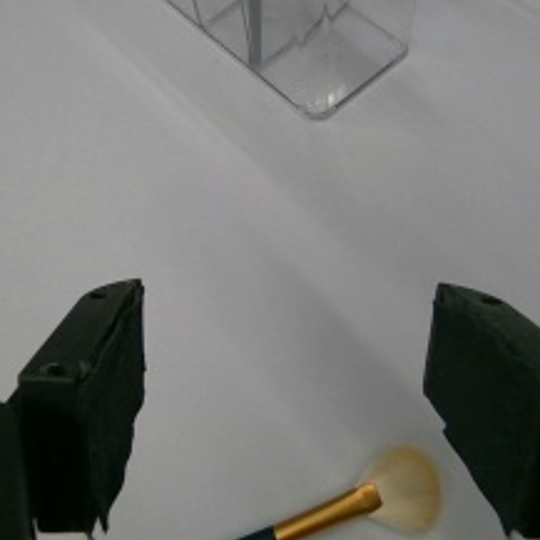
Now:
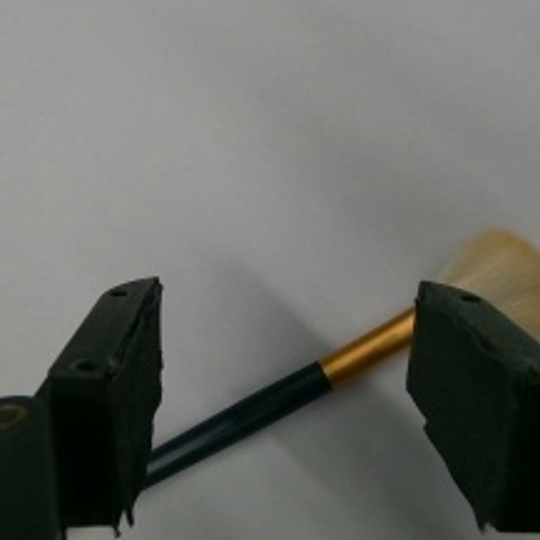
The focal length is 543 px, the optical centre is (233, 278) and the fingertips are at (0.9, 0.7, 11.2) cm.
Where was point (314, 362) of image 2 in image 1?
[269, 526]
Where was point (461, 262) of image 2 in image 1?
[379, 466]
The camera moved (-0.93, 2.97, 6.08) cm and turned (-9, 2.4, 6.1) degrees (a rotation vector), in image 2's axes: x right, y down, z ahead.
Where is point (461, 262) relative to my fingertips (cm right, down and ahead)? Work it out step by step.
In image 1: (379, 466)
Lens distortion: small
Without the rotation = (379, 466) rotated by (9, -2.4, -6.1) degrees = (364, 359)
Shift in x = 364 - 461 = -97 px
Pixels from centre = 364 - 233 = 131 px
Depth = (focal length * move right - pixels from centre * move ahead) / shift = (543 * (-0.93) - 131 * 6.08) / (-97) = (-504.99 - 796.48) / (-97) = -1301.47 / (-97) = 13.4 cm
Right of the camera = (x - centre x) * depth / focal length = (461 - 233) * 13.4 / 543 = 5.6 cm
Down from the camera = (y - centre y) * depth / focal length = (262 - 278) * 13.4 / 543 = -0.4 cm
From the fingertips = (right, down, depth) - fingertips = (5.6, -0.4, 13.4) - (0.9, 0.7, 11.2) = (4.7, -1.1, 2.2) cm
Would closing now pinch that exact spot? no
